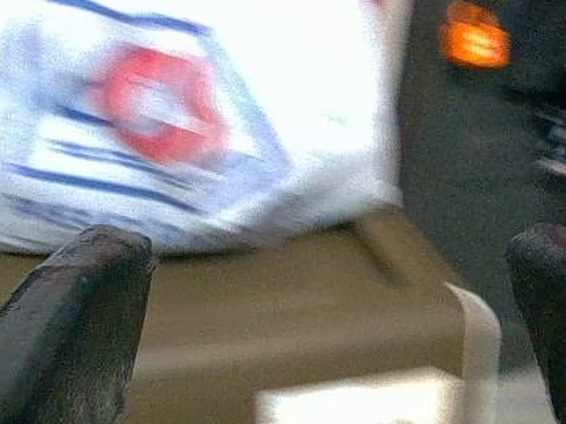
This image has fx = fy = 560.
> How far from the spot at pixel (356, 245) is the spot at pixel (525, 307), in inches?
around 11.6 inches
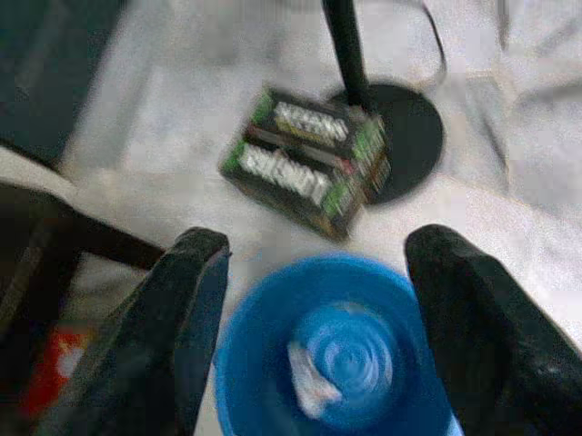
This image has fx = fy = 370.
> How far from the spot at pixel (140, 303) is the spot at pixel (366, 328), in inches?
around 23.7 inches
